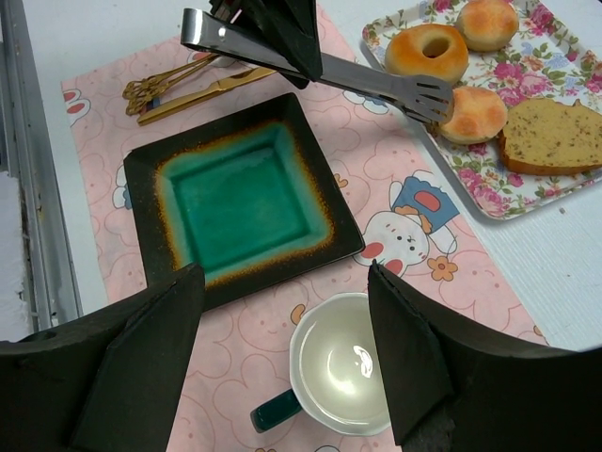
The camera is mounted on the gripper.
In this image, which is closer: the bread roll near (475, 113) or the mug near (340, 365)?
Answer:
The mug, I think.
What's the camera depth reading for the spot at pixel (55, 161)? Roughly is fine.
Answer:
Its depth is about 449 millimetres.
So how far is the spot at pixel (65, 319) from the mug near (340, 365)? Roughly is fine.
Answer:
Roughly 287 millimetres in a straight line.
Looking at this photo, what's the depth of the floral tray near (489, 200)? Roughly is fine.
Answer:
Roughly 369 millimetres.
how much behind the spot at pixel (423, 331) is the spot at pixel (63, 217)
Roughly is fine.
Answer:
Depth difference is 333 millimetres.
I wonder if the spot at pixel (55, 282) is further away from the camera than the spot at pixel (339, 414).
Answer:
yes
The floral tray near (489, 200) from the bread roll near (475, 113), distance? Roughly is fine.
Answer:
88 millimetres
Give the depth of the spot at pixel (577, 370) relative to the camera. Roughly is fine.
Answer:
44 millimetres, roughly.
